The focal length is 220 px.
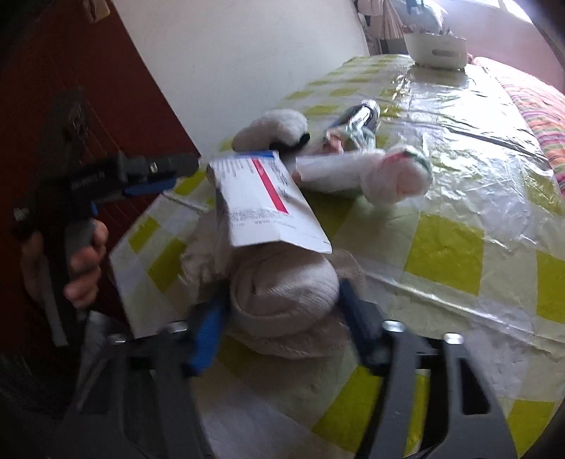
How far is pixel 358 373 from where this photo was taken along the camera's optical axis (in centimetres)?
9.6

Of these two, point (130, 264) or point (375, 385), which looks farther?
point (130, 264)

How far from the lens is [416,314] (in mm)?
105

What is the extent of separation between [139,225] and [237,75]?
535 millimetres

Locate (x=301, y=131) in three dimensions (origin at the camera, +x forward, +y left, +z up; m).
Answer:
(0.240, -0.021, 0.118)

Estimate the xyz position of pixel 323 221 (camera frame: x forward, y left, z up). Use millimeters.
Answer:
(177, -32, 8)

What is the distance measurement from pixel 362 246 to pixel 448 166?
0.132 metres

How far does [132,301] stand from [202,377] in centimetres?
14.2

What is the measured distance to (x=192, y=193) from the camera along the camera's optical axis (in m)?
0.296

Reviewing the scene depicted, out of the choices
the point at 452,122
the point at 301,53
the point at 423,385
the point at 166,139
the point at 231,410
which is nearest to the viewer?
the point at 423,385

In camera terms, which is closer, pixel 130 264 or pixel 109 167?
pixel 109 167

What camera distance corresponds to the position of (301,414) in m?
0.090

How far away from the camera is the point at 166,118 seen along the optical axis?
32.4 centimetres

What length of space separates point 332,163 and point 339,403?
15.1cm

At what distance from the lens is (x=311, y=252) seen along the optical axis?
115 millimetres

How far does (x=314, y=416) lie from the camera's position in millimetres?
87

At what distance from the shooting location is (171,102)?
43.4 centimetres
